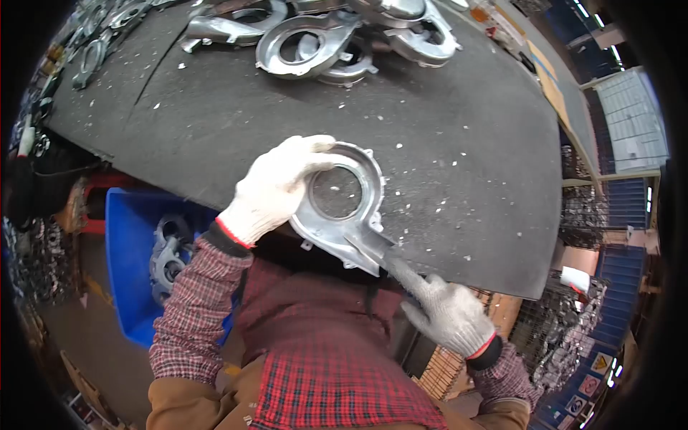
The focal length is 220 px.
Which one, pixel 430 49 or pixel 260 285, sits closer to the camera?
pixel 430 49

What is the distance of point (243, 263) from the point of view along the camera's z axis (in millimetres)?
262

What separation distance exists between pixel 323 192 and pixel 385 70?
27.5 centimetres

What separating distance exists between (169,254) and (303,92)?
0.71 meters

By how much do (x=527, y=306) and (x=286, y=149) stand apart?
2.14m

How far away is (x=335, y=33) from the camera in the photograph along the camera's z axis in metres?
0.30

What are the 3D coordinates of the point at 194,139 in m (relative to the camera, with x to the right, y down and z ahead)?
(-0.244, -0.128, 0.301)

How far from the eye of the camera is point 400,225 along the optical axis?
1.192 ft

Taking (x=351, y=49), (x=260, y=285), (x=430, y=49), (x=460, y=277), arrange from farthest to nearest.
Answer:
(x=260, y=285), (x=460, y=277), (x=351, y=49), (x=430, y=49)

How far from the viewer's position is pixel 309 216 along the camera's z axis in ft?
1.10

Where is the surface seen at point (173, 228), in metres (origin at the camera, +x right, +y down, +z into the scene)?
(-0.630, 0.051, 0.668)

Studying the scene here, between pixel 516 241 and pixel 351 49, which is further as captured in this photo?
pixel 516 241

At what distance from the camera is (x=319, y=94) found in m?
0.34

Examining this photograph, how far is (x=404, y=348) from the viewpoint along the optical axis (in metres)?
1.12

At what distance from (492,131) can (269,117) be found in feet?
1.64

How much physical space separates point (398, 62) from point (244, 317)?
2.130 ft

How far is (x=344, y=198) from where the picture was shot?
1.134 feet

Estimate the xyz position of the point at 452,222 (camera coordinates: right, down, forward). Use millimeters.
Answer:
(220, 14, 386)

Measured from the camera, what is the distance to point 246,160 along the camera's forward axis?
31.8 centimetres

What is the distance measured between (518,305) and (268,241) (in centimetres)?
193.2

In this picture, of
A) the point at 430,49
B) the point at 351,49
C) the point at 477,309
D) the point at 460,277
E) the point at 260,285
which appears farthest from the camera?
the point at 260,285

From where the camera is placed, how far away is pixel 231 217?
26.4 centimetres

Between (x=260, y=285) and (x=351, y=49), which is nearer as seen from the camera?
(x=351, y=49)
